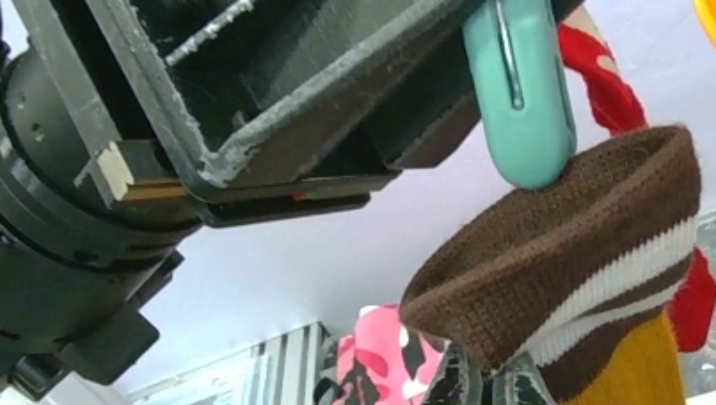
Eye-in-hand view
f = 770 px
How far away from the viewer does the point at (274,11) sit?
(A) 5.6 in
(B) 3.1 in

A

In the actual world, the point at (462,176) is how far from the point at (9,235)?
(A) 25.7 in
(B) 12.9 in
(C) 51.3 in

A

how far away is the point at (79,333) from the camera in this shot
(A) 6.2 in
(B) 9.3 in

B

Please tell me the depth of the point at (462,176) as seen from the camera.
(A) 32.6 in
(B) 49.0 in

A

Tell me if the point at (660,343) is nearer to the camera than 4 in.
(A) Yes
(B) No

B

Could you estimate how far the point at (521,114) is from the camera?
(A) 5.0 in
(B) 3.1 in

A

Is the point at (370,103) or the point at (9,235) the nearer one?
(A) the point at (370,103)
(B) the point at (9,235)

A

what's the real distance the point at (370,103) to the point at (660,343)
(A) 2.8 in
(B) 24.0 in
(C) 5.8 in
(D) 11.8 in

A

